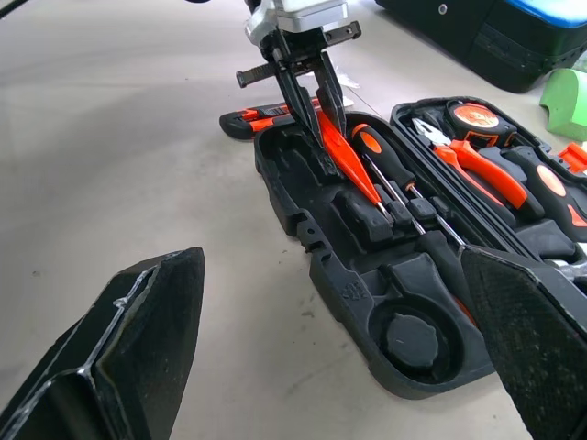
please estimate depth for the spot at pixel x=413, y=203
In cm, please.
28.7 centimeters
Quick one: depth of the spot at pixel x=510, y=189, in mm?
319 millimeters
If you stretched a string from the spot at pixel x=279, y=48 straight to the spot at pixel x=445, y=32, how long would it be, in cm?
34.0 centimeters
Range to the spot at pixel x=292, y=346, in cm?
22.6 centimeters
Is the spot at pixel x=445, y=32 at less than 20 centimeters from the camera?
no
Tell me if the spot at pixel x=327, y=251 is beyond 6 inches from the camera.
yes
